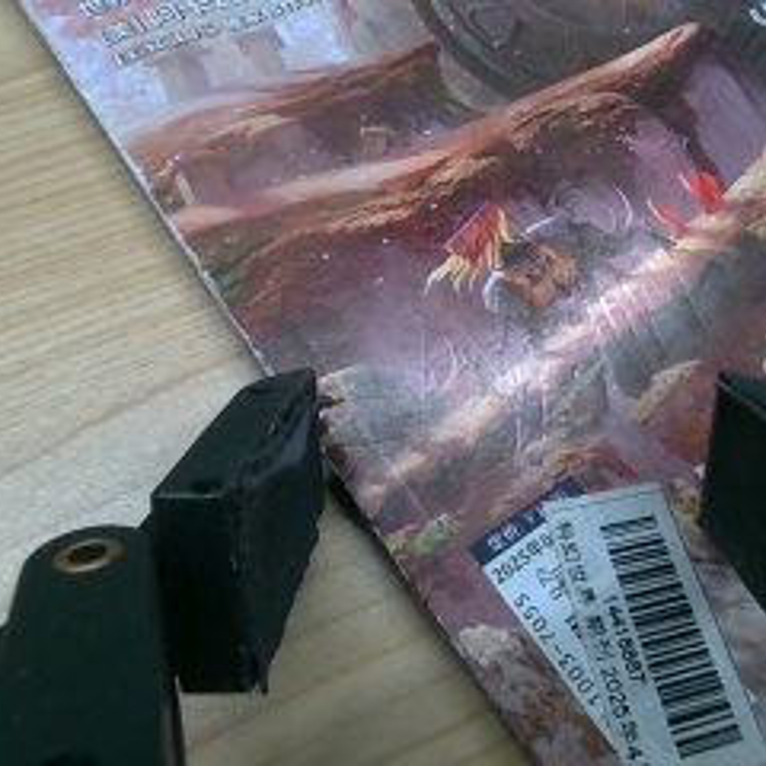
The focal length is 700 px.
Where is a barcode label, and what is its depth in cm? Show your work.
Location: (639, 614)
Endpoints: (589, 652), (711, 616)
Size in the image = √((711 − 589)² + (652 − 616)²) = 127 px
Actual size ≈ 1.7 cm
Depth = focal length × actual size / size in the image = 700 × 1.7 / 127 = 9.4 cm
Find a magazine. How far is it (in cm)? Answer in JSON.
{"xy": [601, 240], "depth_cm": 11.8}
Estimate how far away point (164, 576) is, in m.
0.067
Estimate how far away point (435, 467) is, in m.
0.095
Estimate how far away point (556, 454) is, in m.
0.097
